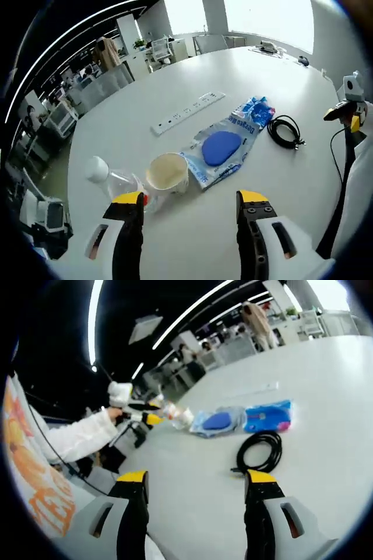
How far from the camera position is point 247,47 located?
1.08 meters

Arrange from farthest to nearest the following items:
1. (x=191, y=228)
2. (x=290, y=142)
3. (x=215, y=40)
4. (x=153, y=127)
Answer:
(x=215, y=40)
(x=153, y=127)
(x=290, y=142)
(x=191, y=228)

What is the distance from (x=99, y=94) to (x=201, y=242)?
1.01 meters

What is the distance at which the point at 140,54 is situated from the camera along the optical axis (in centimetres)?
223.8

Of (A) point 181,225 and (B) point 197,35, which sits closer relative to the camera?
(A) point 181,225

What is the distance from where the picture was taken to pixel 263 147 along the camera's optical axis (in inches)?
10.90

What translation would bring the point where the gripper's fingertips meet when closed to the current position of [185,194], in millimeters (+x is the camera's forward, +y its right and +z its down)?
(117, -7, 67)

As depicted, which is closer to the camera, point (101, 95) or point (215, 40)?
point (101, 95)

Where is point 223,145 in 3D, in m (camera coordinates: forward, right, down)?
(0.289, 0.081, 0.015)

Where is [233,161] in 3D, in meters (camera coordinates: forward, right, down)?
(0.267, 0.101, 0.052)

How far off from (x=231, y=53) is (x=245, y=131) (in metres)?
0.97

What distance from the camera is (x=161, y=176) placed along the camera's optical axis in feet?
0.76

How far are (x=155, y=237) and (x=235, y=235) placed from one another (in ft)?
0.52

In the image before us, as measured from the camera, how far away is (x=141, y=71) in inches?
97.32

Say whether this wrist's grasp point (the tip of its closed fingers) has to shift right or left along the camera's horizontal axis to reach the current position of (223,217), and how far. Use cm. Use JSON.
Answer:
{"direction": "right", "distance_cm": 6.9}

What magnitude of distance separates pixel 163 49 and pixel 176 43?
366mm

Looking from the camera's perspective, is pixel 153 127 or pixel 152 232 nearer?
pixel 152 232

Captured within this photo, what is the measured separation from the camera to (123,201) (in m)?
0.09

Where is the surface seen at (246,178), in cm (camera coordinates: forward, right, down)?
(24.0, 12.4, 8.6)

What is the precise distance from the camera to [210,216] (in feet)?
0.67

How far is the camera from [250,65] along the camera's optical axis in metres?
0.63

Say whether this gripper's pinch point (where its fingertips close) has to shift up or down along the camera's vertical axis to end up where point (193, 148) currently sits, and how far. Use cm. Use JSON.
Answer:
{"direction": "up", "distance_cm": 2.7}

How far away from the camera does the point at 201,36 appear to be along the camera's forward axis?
1019 millimetres

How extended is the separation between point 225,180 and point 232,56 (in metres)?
0.95

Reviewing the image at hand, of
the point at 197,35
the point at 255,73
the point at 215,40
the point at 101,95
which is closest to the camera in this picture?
the point at 255,73

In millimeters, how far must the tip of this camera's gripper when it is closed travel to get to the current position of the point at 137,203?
56

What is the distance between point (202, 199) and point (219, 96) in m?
0.36
